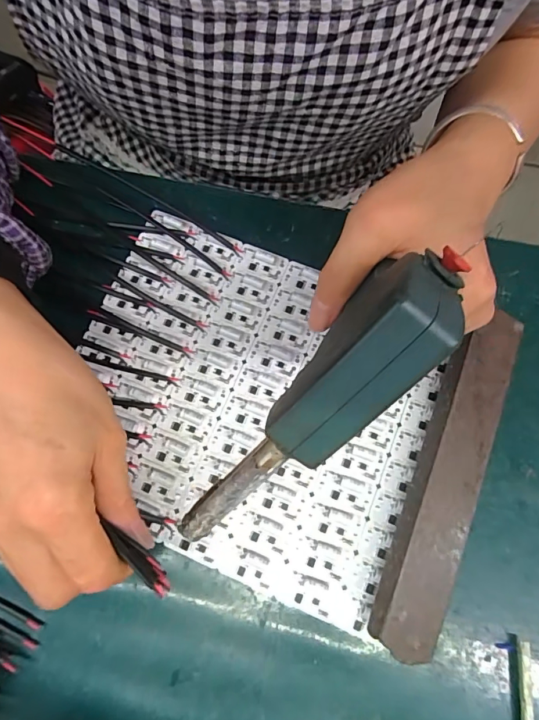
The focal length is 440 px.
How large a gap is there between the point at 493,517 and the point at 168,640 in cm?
19.8

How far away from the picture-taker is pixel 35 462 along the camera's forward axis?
18.4 cm

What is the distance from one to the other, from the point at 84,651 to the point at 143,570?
0.280ft

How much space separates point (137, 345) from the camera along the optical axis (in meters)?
0.289

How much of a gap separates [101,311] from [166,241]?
0.213 feet

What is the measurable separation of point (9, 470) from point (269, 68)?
0.225m

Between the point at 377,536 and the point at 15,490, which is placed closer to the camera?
the point at 15,490

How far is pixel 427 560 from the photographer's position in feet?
0.765

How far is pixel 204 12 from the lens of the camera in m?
0.192

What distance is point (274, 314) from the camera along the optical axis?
0.294 metres

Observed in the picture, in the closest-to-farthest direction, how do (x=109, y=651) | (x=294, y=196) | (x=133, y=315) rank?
(x=109, y=651), (x=133, y=315), (x=294, y=196)

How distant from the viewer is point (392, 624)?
0.223 meters

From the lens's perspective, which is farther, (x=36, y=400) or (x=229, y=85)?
(x=229, y=85)

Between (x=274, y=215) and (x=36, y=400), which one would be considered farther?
(x=274, y=215)

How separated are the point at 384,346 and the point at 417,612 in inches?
6.28

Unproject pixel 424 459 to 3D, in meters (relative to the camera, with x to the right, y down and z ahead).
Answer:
(0.088, 0.057, 0.249)

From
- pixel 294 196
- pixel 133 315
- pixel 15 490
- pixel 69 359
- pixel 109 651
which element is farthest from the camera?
pixel 294 196

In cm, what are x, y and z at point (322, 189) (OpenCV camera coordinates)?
(4.5, -14.6, 37.5)

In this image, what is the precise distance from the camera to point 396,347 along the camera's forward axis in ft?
0.482

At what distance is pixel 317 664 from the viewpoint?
23.9 centimetres

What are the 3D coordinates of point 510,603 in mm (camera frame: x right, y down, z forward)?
(134, 136, 245)

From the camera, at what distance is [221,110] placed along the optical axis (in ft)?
0.820

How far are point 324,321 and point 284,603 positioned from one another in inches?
6.27
